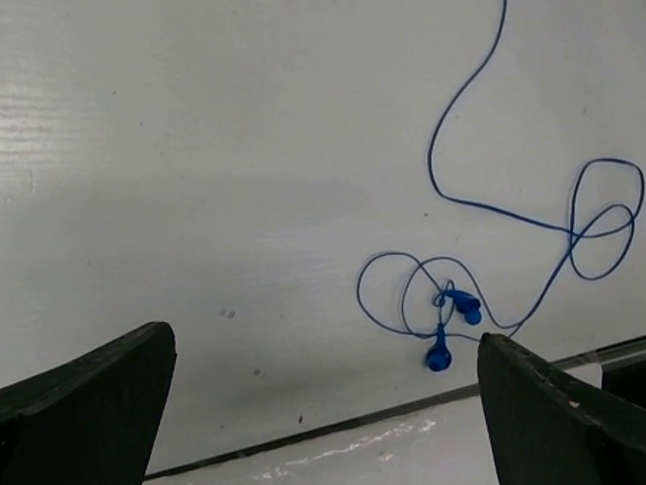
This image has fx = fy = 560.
Is pixel (509,20) further back in the scene than pixel (220,215)?
A. Yes B. No
A
What depth would a depth sensor at the camera report for pixel (373,102)?
A. 0.837 m B. 1.313 m C. 0.340 m D. 0.533 m
C
Give me the depth of pixel (279,332).
A. 0.671 m B. 0.328 m C. 1.371 m
B
How far back from the lens is pixel (295,332)?
A. 0.220 m B. 0.145 m C. 0.333 m
C
How far does pixel (373,102) sit from pixel (279,332)?
A. 0.148 m B. 0.032 m C. 0.069 m
A
Which is the far one, pixel (425,253) or pixel (645,103)?
A. pixel (645,103) B. pixel (425,253)
A
Judging from the image, how far is pixel (645,103) from pixel (295,332)?
A. 0.706 m B. 0.345 m
B
Could you tell me how far apart pixel (425,253) and pixel (220,215) really are?
A. 0.139 m B. 0.240 m
A
